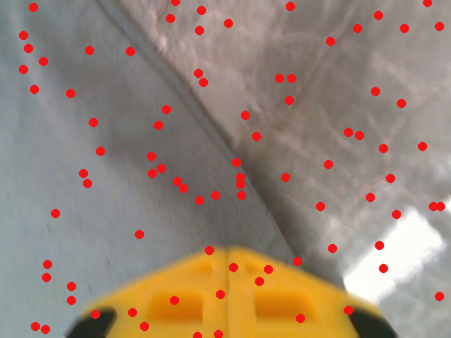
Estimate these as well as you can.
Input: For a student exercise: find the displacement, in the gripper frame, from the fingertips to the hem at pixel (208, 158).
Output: 0.7 cm left; 0.9 cm up; 3.7 cm forward.
